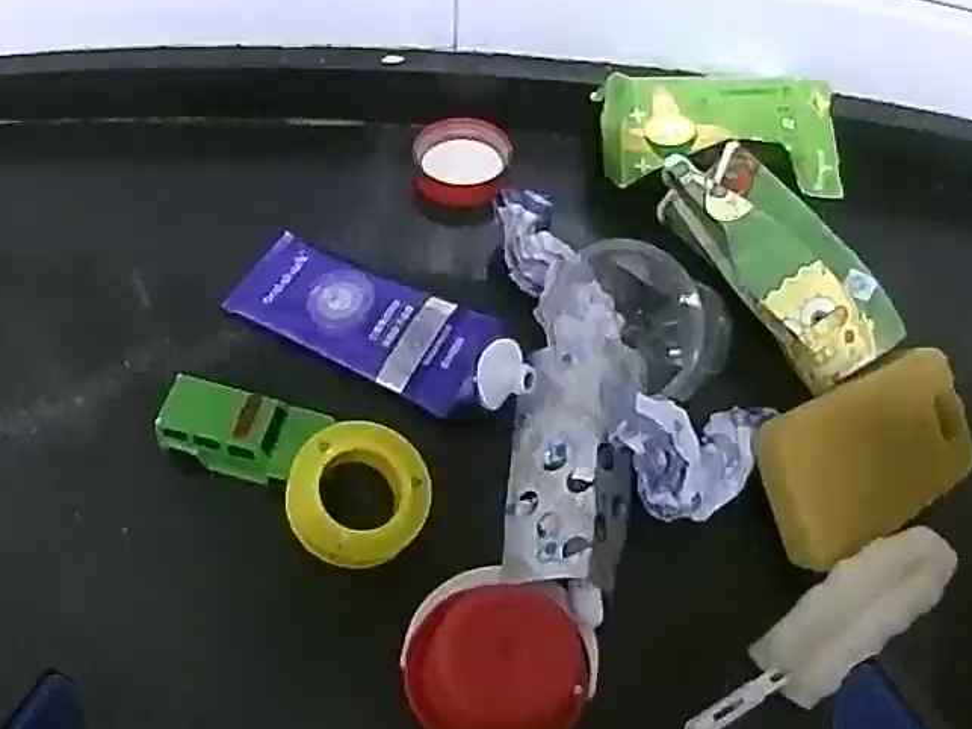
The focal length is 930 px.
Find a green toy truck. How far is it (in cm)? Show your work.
Position in the image: (230, 430)
Opposite edges: (157, 411), (300, 452)
Apparent size = sqrt((300 - 157)^2 + (452 - 411)^2) = 149 px
True size: about 6.5 cm
Depth = focal length * true size / apparent size = 930 * 6.5 / 149 = 40.6 cm
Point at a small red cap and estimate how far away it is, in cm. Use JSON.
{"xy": [460, 162], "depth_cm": 46.9}
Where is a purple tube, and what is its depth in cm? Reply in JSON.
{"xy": [366, 324], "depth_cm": 42.3}
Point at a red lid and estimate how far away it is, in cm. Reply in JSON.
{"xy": [498, 669], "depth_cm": 31.1}
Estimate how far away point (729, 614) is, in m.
0.367
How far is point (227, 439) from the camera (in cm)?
37.8
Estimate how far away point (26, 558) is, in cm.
37.5
